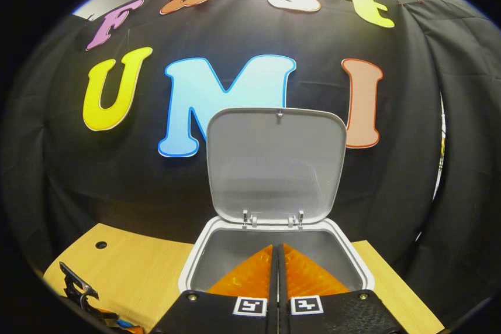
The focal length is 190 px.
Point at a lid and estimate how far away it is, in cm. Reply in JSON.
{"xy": [276, 145], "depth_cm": 23.3}
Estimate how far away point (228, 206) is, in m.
0.27
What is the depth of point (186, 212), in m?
0.47
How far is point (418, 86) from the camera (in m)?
0.44
